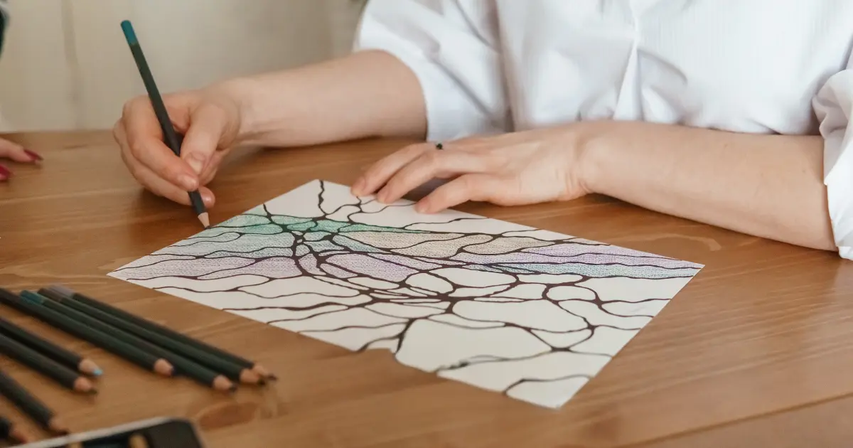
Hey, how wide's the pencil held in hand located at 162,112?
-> 0.9 cm.
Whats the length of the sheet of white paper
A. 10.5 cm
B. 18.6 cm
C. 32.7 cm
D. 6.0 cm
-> C
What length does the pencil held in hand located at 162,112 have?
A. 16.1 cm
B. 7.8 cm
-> A
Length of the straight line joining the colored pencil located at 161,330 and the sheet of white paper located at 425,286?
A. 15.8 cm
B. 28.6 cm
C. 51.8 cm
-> A
